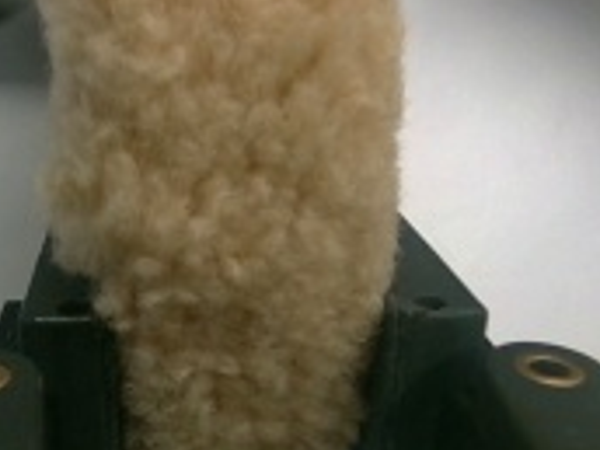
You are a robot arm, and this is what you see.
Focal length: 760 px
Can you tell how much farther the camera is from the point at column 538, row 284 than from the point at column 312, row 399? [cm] Depth difference is 14.7 centimetres.
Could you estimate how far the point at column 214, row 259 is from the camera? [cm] 8.1 centimetres, roughly.
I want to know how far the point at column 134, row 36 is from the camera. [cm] It's about 7.7 centimetres away.
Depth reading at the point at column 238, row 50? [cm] Looks like 7.9 centimetres.
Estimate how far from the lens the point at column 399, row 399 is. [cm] Approximately 8.7 centimetres.
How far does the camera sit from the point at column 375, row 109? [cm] I'd estimate 8.4 centimetres.
